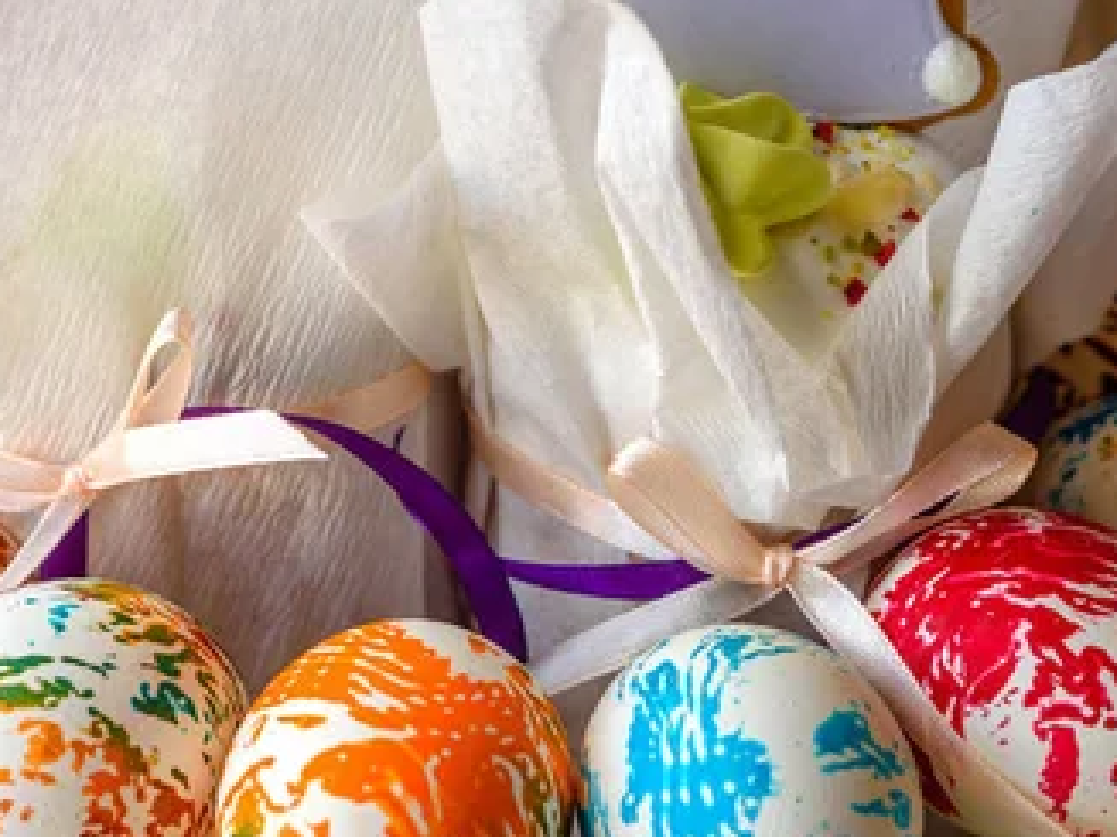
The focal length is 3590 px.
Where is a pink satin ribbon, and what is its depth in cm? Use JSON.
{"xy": [824, 602], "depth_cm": 52.7}
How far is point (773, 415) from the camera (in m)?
0.510
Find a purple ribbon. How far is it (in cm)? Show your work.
Pixel: (476, 548)
Edges: (46, 561), (1036, 438)
Size in pixels = sqrt((1036 - 46)^2 + (561 - 438)^2) = 998 px
Real size ≈ 15.3 cm
Depth = focal length * real size / size in pixels = 3590 * 15.3 / 998 = 55.0 cm
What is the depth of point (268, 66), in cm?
52.0
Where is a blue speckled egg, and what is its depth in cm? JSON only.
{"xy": [749, 804], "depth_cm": 48.0}
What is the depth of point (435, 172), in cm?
52.4
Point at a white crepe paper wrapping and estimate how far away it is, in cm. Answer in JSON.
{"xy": [657, 298], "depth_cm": 51.0}
